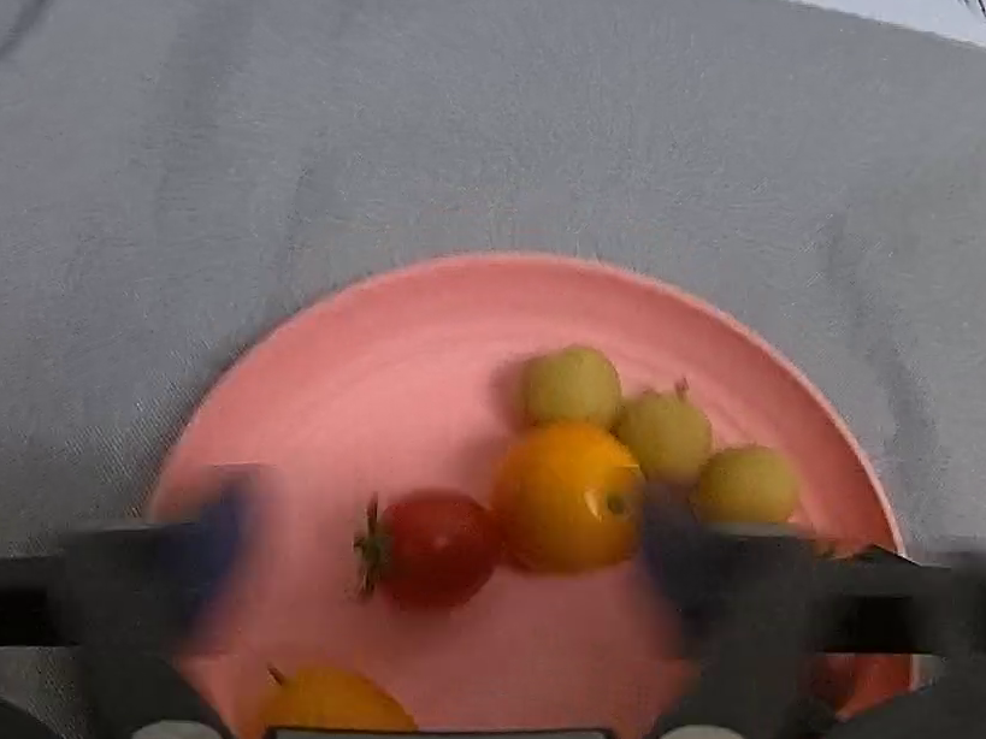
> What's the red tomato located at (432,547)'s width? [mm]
35 mm
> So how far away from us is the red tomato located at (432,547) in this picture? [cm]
20.0 cm
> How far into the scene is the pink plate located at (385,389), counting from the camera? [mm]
241 mm
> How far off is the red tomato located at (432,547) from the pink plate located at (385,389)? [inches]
2.1 in
